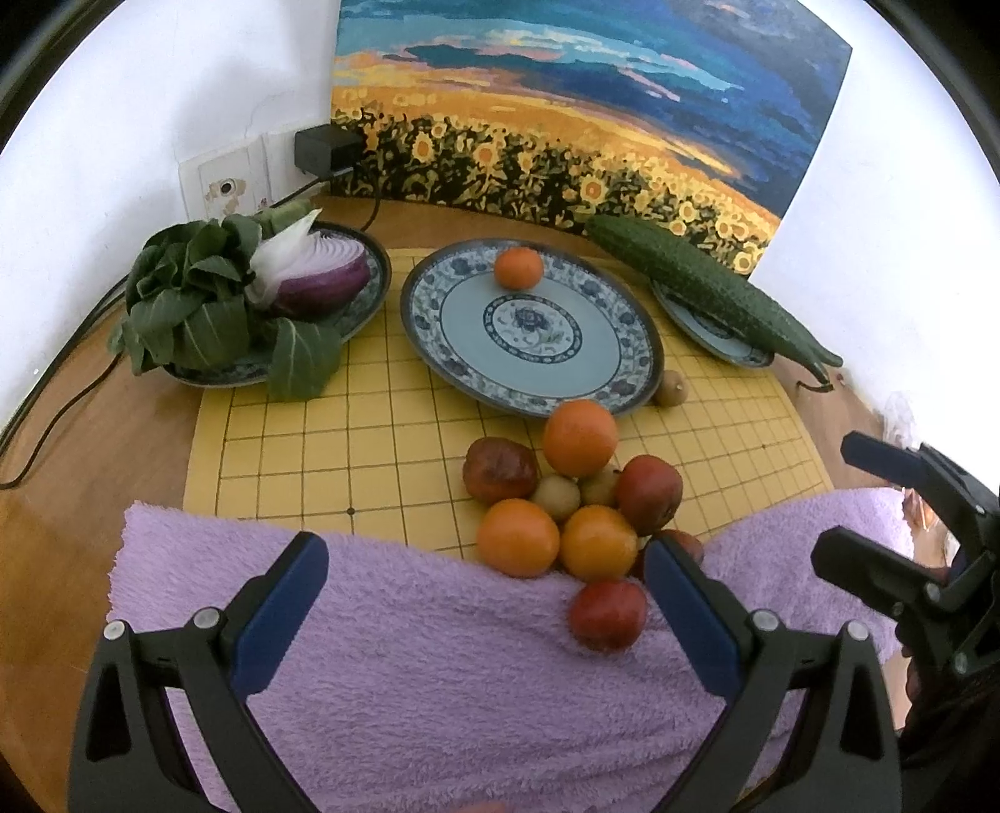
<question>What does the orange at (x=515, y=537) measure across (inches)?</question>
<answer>1.3 inches or so.</answer>
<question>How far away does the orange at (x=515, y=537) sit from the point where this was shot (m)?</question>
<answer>That's 0.147 meters.</answer>
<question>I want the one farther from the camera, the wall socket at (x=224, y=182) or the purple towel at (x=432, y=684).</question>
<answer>The more distant is the wall socket.</answer>
